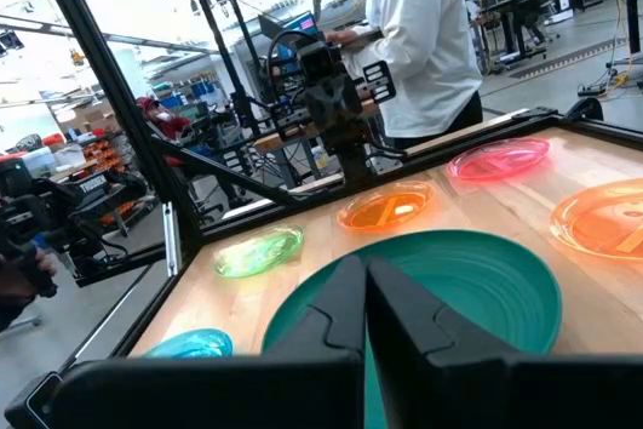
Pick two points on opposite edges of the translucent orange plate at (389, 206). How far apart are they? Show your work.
True size ~ 15.6 cm
Edge pixels: (343, 226), (431, 189)
Size in pixels = sqrt((431 - 343)**2 + (226 - 189)**2) = 95 px
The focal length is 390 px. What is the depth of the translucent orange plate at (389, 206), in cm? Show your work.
Distance from the camera = focal length * true size / size in pixels = 390 * 15.6 / 95 = 64.0 cm
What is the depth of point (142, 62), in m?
4.324
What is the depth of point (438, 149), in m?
0.808
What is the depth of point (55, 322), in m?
3.071
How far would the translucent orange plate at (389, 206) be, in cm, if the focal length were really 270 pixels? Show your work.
Distance from the camera = focal length * true size / size in pixels = 270 * 15.6 / 95 = 44.3 cm
